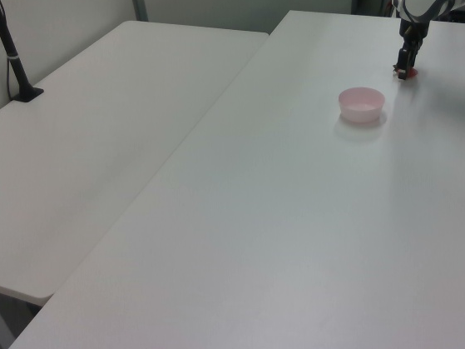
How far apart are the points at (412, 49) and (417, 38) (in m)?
0.037
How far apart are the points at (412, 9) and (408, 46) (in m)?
0.200
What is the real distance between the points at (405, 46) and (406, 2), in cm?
19.8
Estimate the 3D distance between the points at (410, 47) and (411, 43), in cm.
0.9
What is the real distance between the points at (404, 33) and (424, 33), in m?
0.052
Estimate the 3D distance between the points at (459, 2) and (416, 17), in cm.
10.9
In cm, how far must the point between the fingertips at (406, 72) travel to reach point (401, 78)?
4.9
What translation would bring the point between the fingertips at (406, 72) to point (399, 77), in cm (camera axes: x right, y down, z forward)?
-2.9, 2.2, -3.4
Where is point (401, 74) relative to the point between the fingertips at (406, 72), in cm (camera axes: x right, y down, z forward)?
-2.7, 1.4, -4.5
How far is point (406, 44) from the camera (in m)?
1.373
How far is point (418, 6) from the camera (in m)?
1.169
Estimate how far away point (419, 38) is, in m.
1.355
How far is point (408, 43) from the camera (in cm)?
136.8
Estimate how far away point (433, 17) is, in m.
1.172
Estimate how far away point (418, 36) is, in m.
1.350
